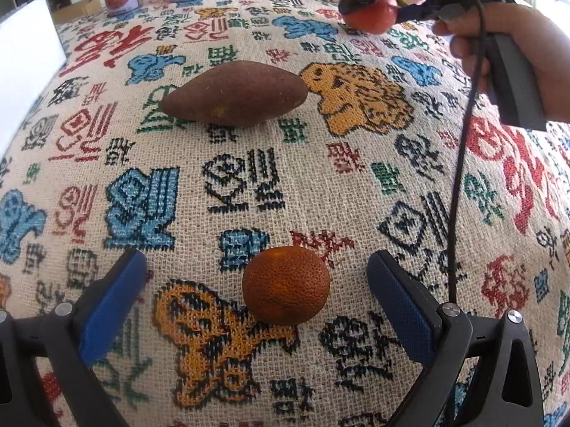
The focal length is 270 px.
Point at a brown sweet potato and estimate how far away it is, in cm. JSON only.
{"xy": [234, 94], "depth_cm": 13.7}
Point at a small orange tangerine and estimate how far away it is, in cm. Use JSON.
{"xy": [286, 284], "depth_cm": 8.4}
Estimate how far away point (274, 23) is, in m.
0.270
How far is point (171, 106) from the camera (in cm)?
15.1
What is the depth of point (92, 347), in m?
0.055
